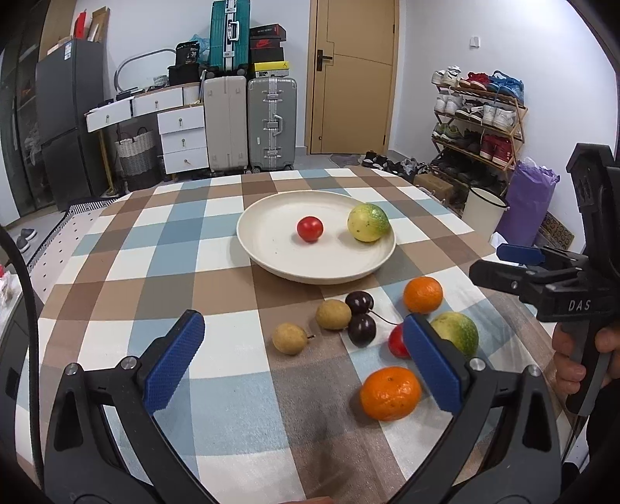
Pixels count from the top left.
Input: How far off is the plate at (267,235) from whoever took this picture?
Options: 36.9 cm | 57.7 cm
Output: 36.9 cm
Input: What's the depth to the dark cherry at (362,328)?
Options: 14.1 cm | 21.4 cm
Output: 21.4 cm
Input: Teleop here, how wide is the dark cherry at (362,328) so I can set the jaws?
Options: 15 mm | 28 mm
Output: 28 mm
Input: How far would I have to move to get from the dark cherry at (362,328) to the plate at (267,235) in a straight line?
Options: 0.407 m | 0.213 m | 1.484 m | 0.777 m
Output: 0.213 m
